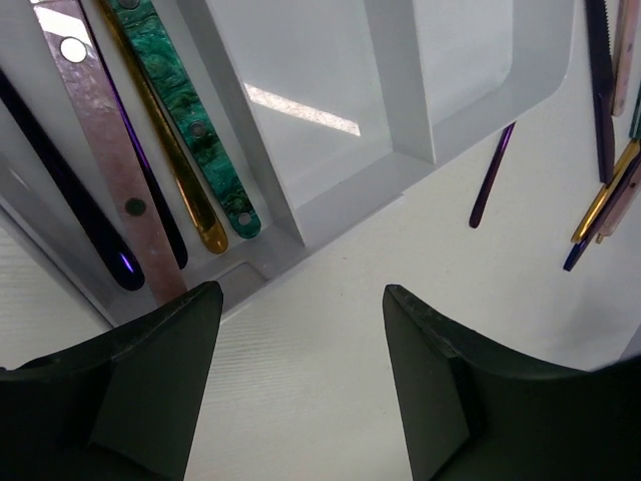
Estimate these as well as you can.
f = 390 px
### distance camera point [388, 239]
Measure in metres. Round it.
~0.25 m

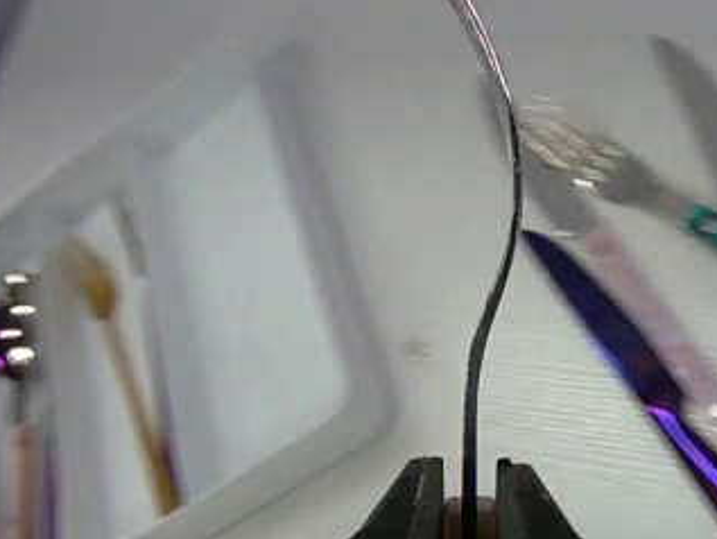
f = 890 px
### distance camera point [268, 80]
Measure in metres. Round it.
~0.54 m

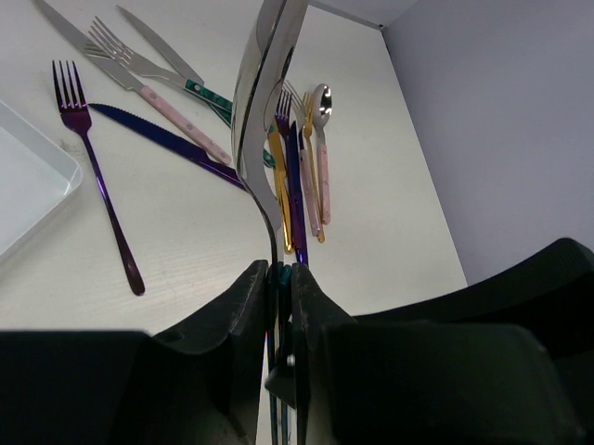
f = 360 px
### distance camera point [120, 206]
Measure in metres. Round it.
~0.33 m

